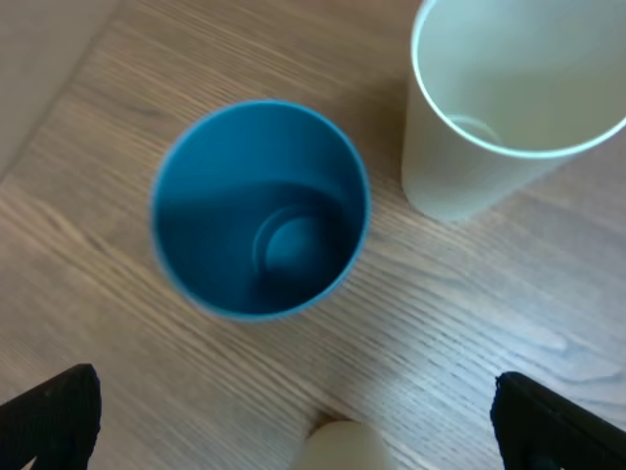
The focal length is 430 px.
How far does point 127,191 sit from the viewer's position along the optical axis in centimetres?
36.6

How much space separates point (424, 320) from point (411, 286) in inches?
1.05

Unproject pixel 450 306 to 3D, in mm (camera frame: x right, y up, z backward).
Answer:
(102, -53, -317)

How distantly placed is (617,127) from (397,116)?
205mm

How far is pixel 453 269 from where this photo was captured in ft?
1.056

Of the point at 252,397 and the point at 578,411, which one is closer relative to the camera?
the point at 578,411

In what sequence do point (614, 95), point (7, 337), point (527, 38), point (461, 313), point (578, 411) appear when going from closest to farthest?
1. point (578, 411)
2. point (614, 95)
3. point (527, 38)
4. point (461, 313)
5. point (7, 337)

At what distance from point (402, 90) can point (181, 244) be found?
24.1cm

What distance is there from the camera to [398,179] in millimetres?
339

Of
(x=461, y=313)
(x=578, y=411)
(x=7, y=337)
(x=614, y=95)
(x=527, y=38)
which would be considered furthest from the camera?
(x=7, y=337)

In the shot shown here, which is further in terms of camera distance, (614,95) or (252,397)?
(252,397)

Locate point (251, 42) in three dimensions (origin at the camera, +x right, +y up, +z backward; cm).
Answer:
(-5.6, 17.3, -37.9)

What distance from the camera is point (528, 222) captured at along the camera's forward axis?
1.055 ft

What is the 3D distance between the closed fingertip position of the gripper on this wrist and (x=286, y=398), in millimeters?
240

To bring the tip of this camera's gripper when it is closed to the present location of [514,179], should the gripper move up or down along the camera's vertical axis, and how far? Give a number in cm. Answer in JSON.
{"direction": "up", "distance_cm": 5.9}

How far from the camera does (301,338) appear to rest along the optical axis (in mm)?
324

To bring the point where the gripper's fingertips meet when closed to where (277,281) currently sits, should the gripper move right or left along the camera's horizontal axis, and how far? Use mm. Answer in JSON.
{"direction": "left", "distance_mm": 24}

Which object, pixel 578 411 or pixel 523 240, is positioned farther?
pixel 523 240

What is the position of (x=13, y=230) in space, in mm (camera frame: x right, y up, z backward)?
(-270, 4, -371)

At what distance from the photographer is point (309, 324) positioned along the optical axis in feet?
1.069

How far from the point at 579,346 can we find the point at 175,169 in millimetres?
295

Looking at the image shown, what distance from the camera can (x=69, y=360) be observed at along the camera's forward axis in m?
0.342

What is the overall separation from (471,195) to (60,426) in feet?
0.680

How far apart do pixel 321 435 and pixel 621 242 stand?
257 mm

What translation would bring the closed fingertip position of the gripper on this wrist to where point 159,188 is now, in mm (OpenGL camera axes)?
(-62, 54, -85)

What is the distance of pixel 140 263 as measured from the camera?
351 mm

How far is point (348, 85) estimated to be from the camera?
1.181ft
